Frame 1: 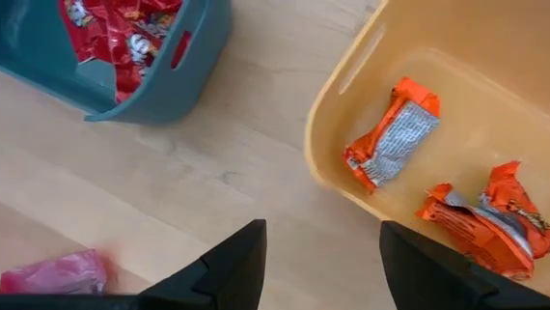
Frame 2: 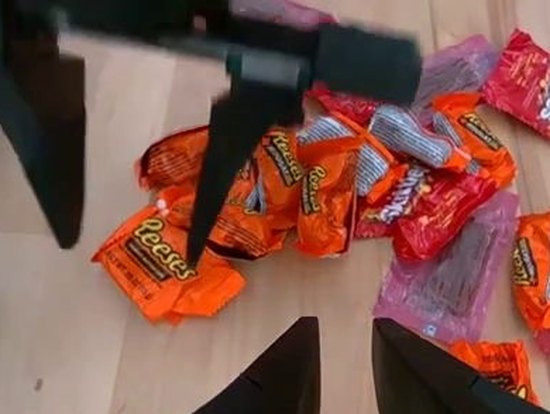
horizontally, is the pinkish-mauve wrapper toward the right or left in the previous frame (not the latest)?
left
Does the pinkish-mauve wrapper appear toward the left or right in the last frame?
right
